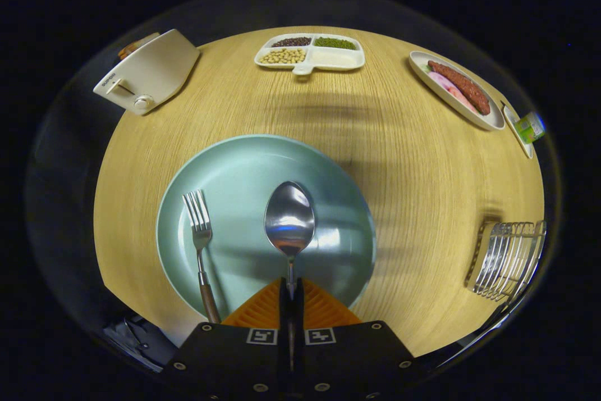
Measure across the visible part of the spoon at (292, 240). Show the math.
True size ≈ 3.5 cm
Opposite edges: (269, 240), (311, 240)
Apparent size = 311 − 269 = 42 px
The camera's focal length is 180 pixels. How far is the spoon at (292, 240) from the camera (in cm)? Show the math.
Depth = focal length × true size ÷ apparent size = 180 × 3.5 ÷ 42 = 15.0 cm
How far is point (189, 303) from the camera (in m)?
0.143
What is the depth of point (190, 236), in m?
0.177
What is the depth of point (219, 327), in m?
0.065
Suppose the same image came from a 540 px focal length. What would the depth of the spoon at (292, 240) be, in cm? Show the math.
Depth = focal length × true size ÷ apparent size = 540 × 3.5 ÷ 42 = 45.0 cm
